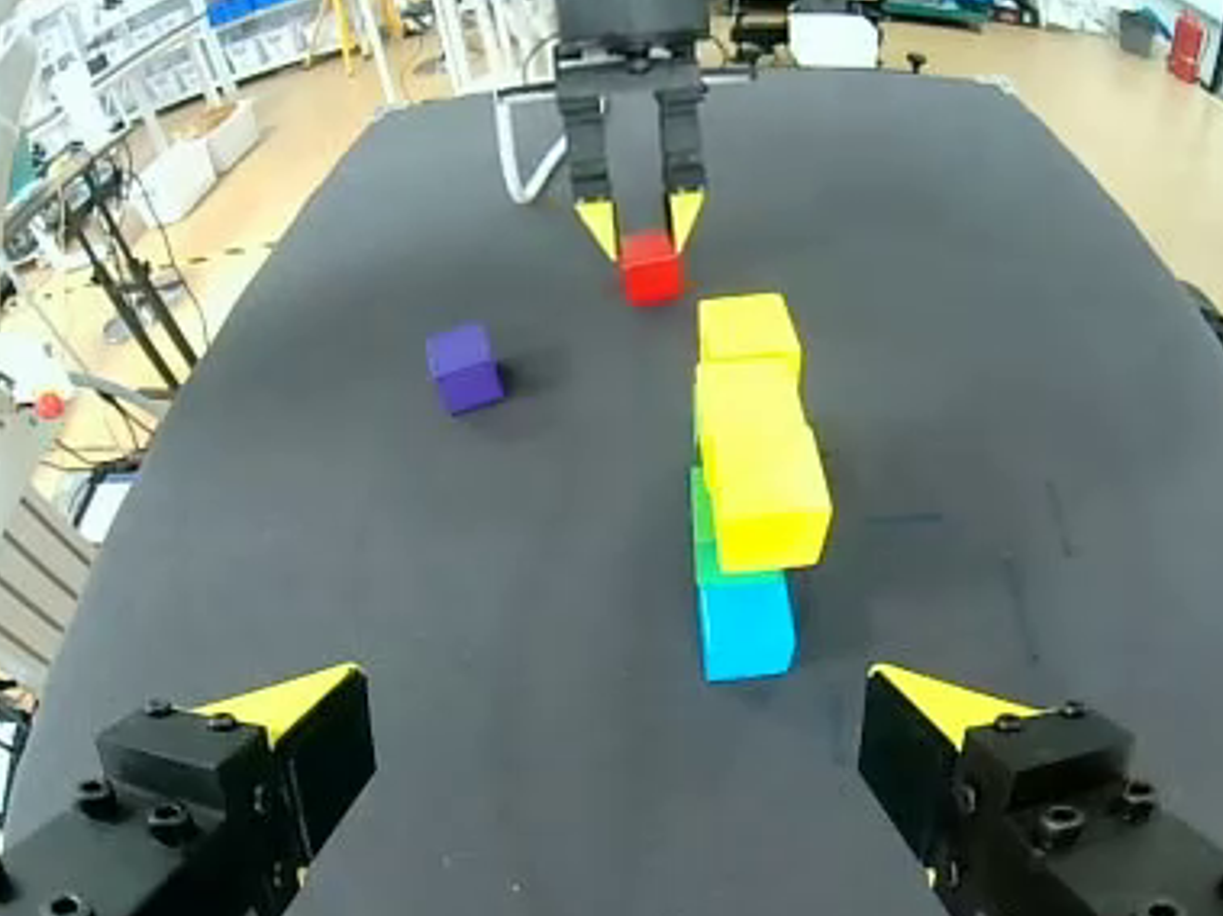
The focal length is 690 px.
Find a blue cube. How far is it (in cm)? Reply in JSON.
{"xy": [743, 607], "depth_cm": 22.2}
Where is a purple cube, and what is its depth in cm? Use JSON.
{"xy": [459, 356], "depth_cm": 32.2}
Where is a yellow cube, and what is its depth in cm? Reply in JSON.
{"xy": [737, 324], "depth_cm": 22.9}
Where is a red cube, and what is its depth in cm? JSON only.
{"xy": [653, 269], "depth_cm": 36.7}
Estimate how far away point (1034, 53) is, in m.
2.90
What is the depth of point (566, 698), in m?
0.24
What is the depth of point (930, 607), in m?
0.24
